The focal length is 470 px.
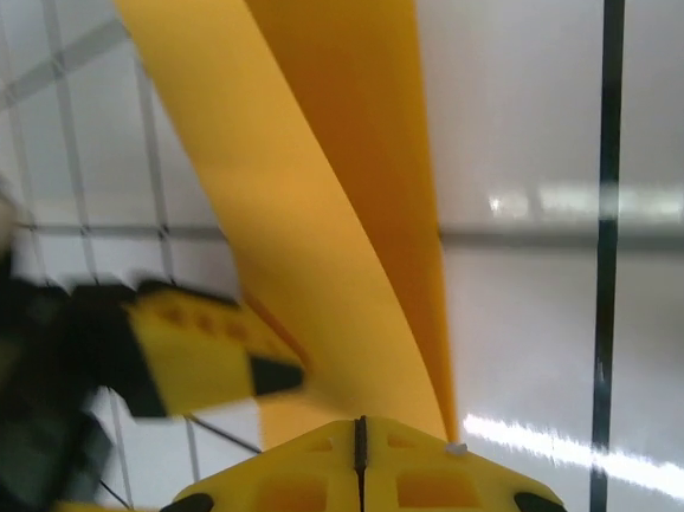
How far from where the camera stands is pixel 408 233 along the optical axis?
0.461 feet

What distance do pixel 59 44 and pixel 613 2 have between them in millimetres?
300

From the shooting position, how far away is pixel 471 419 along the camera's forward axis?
0.136 m

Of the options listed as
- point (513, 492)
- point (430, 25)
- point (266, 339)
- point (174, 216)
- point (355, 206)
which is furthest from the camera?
point (174, 216)

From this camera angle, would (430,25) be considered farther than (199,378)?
No

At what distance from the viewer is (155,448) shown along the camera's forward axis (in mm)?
287

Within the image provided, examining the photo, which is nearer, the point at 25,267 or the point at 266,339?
the point at 266,339

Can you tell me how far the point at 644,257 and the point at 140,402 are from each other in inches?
6.86

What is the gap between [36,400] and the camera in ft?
0.441

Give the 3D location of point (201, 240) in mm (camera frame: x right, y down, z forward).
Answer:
(-64, -7, 215)

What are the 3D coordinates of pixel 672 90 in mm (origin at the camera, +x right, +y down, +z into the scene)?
(67, -34, 94)

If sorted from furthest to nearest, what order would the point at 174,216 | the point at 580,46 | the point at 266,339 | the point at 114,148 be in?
the point at 114,148 → the point at 174,216 → the point at 266,339 → the point at 580,46

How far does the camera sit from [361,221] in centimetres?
15.2

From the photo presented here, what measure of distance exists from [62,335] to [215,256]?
7.3 centimetres

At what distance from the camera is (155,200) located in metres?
0.237

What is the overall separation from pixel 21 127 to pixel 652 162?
0.401 m

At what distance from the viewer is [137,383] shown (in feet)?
0.568

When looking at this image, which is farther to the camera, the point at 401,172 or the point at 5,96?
the point at 5,96

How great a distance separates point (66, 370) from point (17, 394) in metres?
0.025

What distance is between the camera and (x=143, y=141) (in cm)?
23.6

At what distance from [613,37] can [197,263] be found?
0.182 metres

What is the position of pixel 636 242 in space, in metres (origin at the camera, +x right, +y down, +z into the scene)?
(0.065, -0.003, 0.102)

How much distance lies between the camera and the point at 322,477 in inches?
2.64
